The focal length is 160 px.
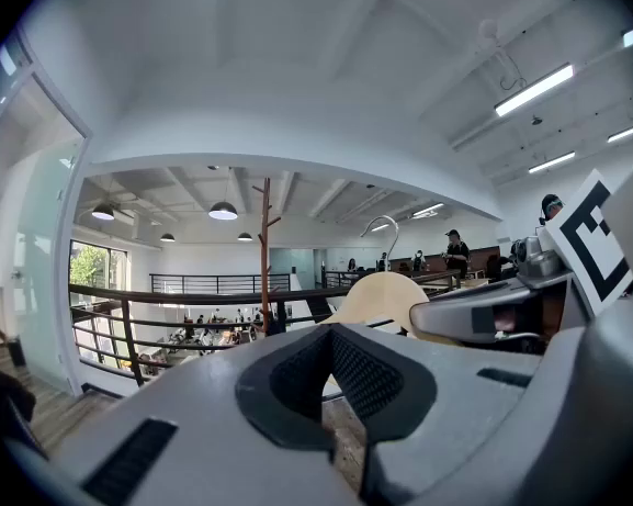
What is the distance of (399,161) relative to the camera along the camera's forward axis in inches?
74.14

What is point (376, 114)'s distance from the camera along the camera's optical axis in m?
1.877

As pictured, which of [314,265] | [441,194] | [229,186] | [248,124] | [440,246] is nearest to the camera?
[248,124]

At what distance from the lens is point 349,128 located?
168.2cm

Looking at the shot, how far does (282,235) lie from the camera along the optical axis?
22.685 ft

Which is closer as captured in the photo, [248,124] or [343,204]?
[248,124]

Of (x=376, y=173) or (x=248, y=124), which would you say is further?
(x=376, y=173)

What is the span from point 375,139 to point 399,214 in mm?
4980

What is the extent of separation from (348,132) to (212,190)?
4.722 metres

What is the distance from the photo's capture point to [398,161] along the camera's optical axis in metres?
1.876

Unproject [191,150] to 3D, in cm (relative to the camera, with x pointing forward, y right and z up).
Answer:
(116.5, -116.1, 91.3)

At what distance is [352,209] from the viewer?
6337 mm

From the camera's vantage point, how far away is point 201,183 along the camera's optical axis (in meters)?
4.163

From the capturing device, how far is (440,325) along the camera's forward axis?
0.359 ft

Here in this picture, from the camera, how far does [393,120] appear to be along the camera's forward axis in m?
1.983

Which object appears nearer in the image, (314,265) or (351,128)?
(351,128)

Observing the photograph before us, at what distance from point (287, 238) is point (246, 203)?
2.208 m

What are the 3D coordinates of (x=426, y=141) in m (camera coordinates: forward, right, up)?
(2.212, 1.931, 1.977)

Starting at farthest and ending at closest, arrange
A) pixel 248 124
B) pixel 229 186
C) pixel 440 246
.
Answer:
pixel 440 246 → pixel 229 186 → pixel 248 124

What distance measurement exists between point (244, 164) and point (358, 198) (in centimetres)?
476.1

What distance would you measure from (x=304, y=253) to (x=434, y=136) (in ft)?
20.640

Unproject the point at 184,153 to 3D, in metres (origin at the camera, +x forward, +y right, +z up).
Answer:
(1.144, -1.216, 0.887)

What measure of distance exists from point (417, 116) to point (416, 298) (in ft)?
12.196
